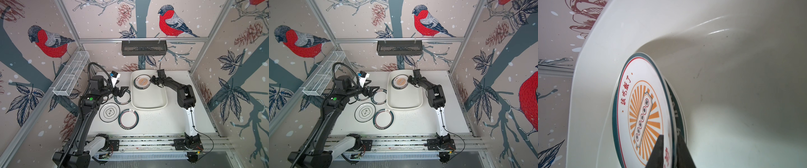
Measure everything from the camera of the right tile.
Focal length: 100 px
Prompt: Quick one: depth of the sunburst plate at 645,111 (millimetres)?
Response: roughly 153mm

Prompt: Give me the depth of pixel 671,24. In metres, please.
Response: roughly 0.107m

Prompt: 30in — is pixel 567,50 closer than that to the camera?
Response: yes

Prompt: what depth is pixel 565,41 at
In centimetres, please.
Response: roughly 31.4cm

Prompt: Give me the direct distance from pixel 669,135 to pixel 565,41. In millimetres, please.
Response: roughly 439mm

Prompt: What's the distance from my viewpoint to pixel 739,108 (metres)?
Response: roughly 0.104m

